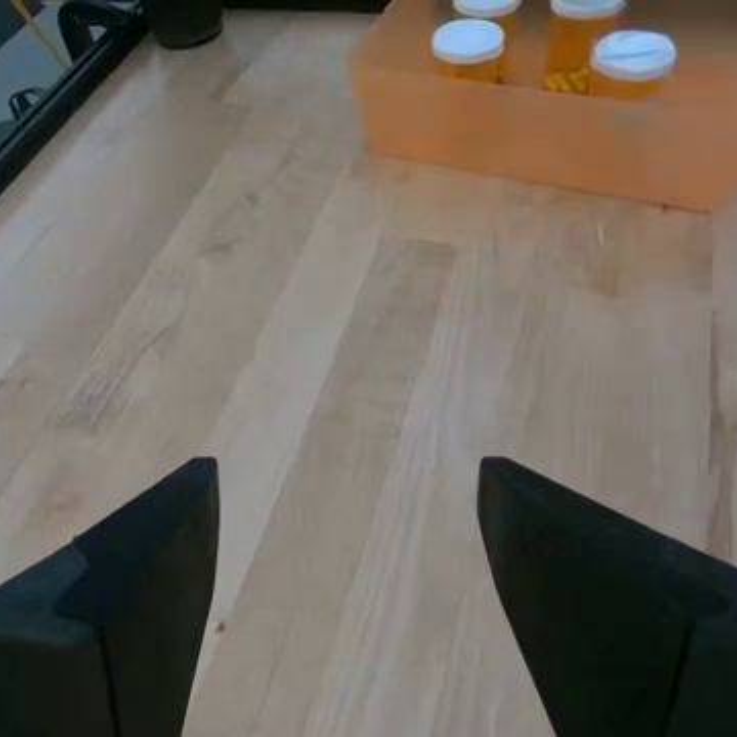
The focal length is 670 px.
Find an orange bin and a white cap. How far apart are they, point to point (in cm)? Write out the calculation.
Orange bin: pixel (670, 150), depth ≈ 37.1 cm
White cap: pixel (635, 54), depth ≈ 38.7 cm
Gap across the image ≈ 6.3 cm
Depth gap = 38.7 - 37.1 = 1.6 cm
Total distance = sqrt(gap across the image^2 + depth gap^2) = sqrt(6.3^2 + 1.6^2) = 6.5 cm
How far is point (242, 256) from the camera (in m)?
0.426
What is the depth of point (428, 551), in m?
0.295
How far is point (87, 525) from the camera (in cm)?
32.7
